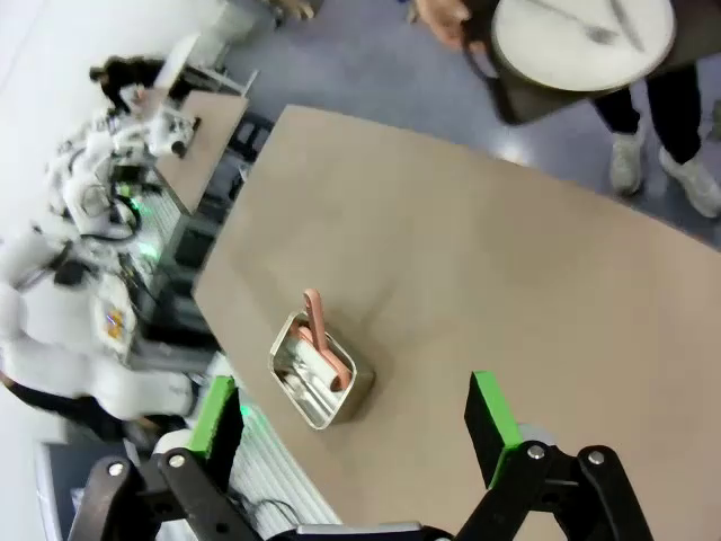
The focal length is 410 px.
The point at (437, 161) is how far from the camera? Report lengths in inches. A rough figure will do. 25 inches.
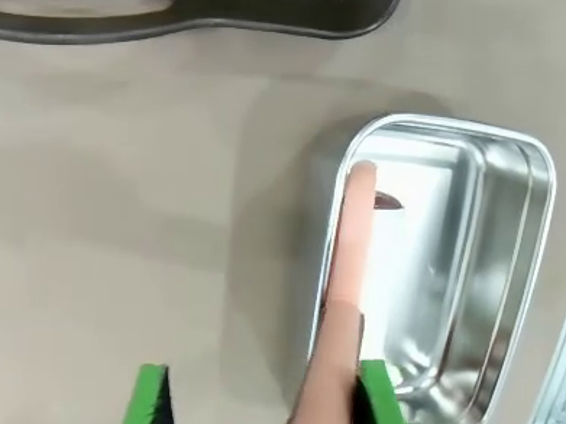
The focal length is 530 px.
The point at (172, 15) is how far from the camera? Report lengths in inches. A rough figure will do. 8 inches.
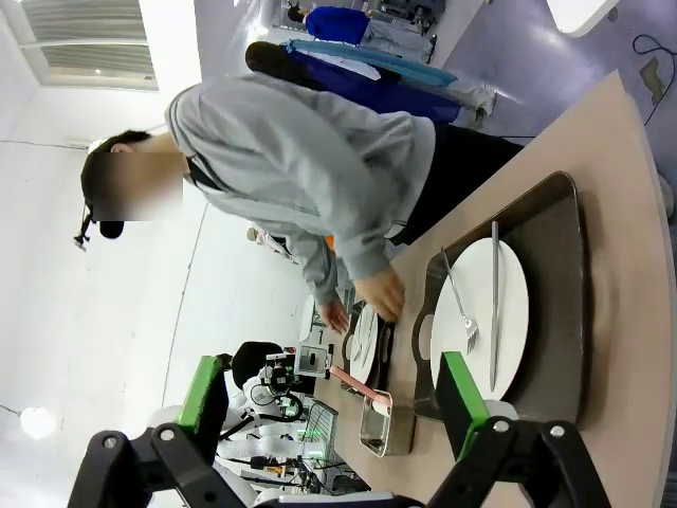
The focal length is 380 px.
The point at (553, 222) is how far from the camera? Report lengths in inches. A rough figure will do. 16 inches.
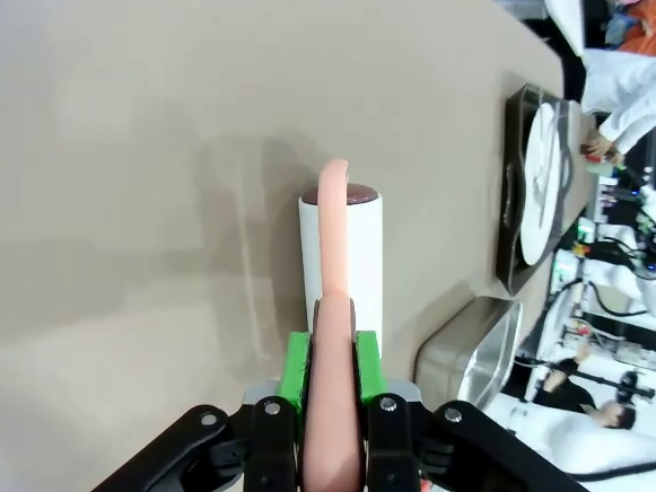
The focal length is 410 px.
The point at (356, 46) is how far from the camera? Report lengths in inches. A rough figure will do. 9 inches.
